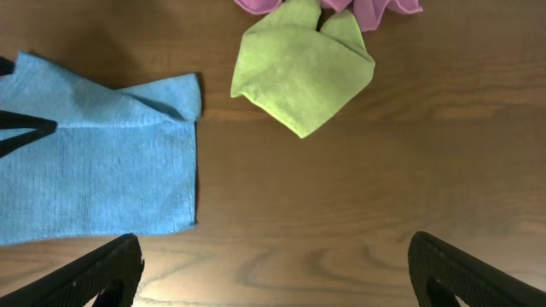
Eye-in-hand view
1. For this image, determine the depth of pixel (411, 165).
40.7 cm
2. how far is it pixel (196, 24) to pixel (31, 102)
25.6 cm
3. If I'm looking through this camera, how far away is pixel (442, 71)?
43.2 cm
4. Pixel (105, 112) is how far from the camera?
38.3 cm
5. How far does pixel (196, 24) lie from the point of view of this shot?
41.5 cm
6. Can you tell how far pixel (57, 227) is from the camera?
36.1 cm
